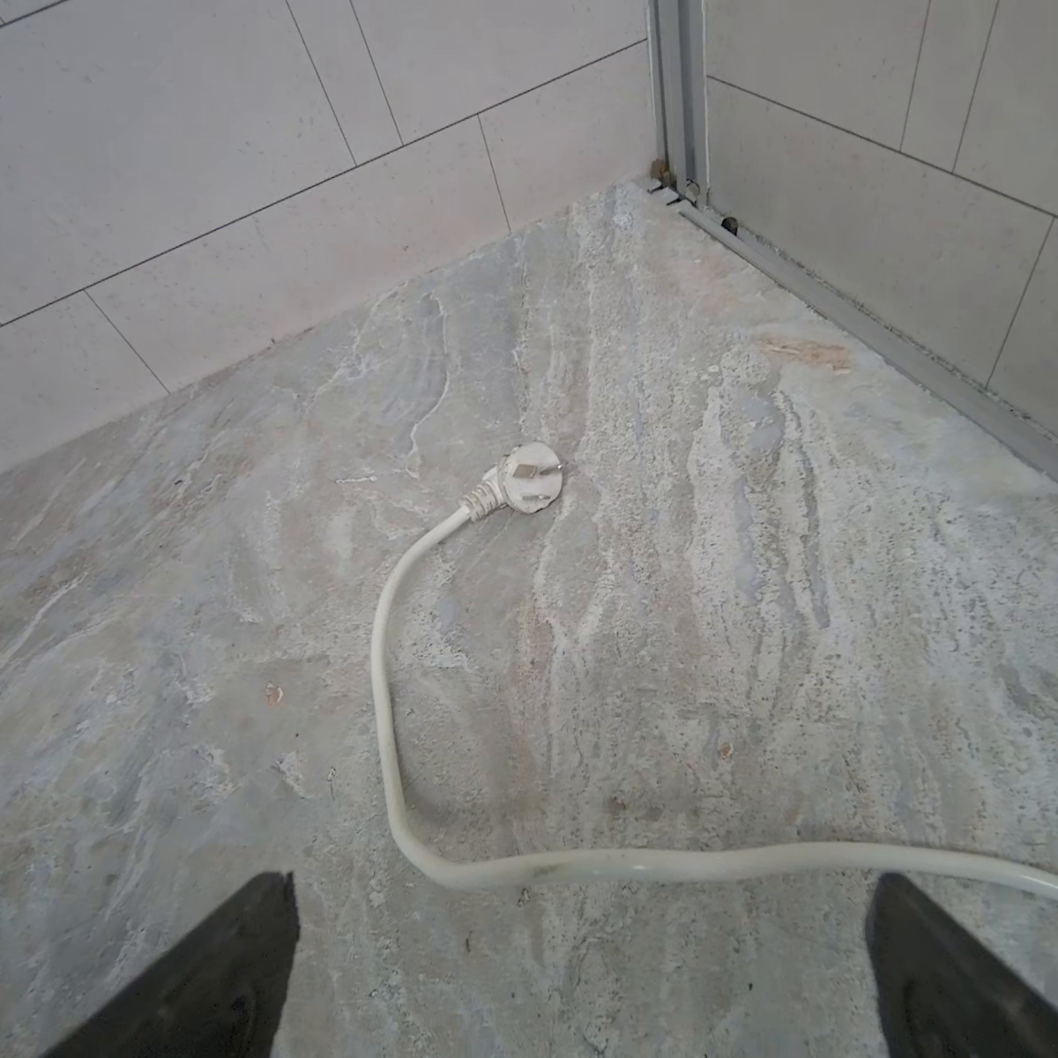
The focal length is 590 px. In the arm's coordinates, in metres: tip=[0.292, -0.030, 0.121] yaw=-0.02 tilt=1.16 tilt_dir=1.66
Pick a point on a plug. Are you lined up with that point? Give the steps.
Plug: pixel (528, 476)
Where the gripper would land, going straight down: (651, 993)
Error right in the picture ≈ -0.038 m
Error up in the picture ≈ 0.193 m
Picture right, in the arm's axes = (cos(yaw), sin(yaw)) = (cos(-0.02), sin(-0.02)) = (1.000, -0.020)
Picture up, in the arm's axes = (-sin(yaw), cos(yaw)) = (0.020, 1.000)
Move = error right × picture right + error up × picture up = -0.038 × (1.000, -0.020) + 0.193 × (0.020, 1.000) = (-0.034, 0.194) m
New position = tip + move = (0.292, -0.030) + (-0.034, 0.194) = (0.258, 0.164) m
Distance to move = √((-0.034)² + 0.194²) = 0.197 m
Lined up (within 0.02 m)? 0.197 ≥ 0.02, so no
